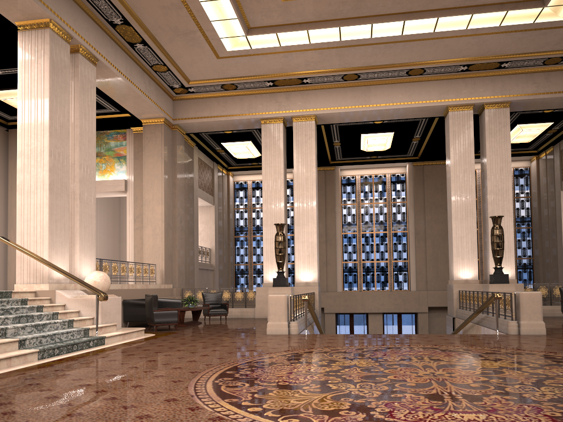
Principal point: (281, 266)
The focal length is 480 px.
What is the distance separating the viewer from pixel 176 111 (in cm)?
1584

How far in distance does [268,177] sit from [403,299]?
8.89 m

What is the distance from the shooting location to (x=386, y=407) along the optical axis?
153 inches

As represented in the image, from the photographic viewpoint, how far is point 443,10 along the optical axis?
37.5 feet

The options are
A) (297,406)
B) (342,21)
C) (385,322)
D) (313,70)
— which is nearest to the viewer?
(297,406)

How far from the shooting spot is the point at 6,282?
53.1ft

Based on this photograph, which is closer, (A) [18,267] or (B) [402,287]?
(A) [18,267]

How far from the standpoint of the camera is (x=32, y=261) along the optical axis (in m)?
9.51

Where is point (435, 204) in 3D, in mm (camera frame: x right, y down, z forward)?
(6697, -2723, 21108)

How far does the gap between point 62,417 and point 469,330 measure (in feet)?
35.4

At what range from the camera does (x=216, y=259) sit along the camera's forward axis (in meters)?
20.7

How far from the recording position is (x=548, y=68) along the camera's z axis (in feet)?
46.1

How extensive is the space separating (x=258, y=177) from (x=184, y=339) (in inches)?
592

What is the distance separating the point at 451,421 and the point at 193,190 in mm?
15701

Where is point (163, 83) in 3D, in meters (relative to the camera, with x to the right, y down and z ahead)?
(-3.62, -5.60, 14.82)

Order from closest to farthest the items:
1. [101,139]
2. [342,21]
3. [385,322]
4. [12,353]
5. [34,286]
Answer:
1. [12,353]
2. [34,286]
3. [342,21]
4. [101,139]
5. [385,322]

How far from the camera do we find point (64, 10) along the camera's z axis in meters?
9.96

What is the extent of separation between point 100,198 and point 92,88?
38.9 ft

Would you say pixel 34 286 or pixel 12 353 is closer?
pixel 12 353

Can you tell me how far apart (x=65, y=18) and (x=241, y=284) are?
1453 centimetres

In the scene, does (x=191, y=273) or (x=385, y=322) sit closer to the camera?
(x=191, y=273)

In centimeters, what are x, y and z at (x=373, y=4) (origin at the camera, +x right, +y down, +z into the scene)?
(212, -604, 1116)

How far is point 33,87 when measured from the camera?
31.7ft
